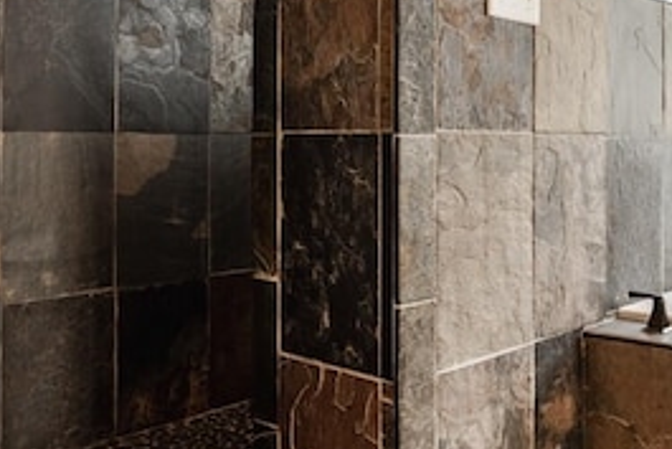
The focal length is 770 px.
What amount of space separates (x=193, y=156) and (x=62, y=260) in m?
0.54

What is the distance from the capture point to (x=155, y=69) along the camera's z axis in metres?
2.76

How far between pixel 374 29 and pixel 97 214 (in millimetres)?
1465

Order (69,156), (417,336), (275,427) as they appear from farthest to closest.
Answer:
(69,156) → (275,427) → (417,336)

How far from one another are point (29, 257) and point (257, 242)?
1019mm

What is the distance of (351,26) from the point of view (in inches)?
61.1

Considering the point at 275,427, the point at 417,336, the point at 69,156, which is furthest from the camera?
the point at 69,156

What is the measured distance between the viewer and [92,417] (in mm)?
2726

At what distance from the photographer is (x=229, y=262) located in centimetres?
301

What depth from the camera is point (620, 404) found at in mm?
1854

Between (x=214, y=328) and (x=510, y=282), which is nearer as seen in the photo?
(x=510, y=282)

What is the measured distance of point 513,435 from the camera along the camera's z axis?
5.78 feet

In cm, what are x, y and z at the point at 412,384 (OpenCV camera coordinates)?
(16, 31, 155)

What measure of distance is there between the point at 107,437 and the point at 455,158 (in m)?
1.70

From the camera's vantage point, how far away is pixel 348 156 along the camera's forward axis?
1.58 m

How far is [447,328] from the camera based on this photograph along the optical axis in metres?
1.61

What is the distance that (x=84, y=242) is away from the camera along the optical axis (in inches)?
105

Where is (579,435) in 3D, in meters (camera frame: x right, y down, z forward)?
(0.62, 0.53, 1.93)

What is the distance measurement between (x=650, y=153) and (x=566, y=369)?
0.69 metres

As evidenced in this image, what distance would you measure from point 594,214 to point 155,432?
1.66 metres

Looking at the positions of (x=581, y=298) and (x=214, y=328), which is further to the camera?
(x=214, y=328)

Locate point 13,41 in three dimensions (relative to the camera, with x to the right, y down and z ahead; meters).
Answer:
(-0.89, -0.54, 2.45)
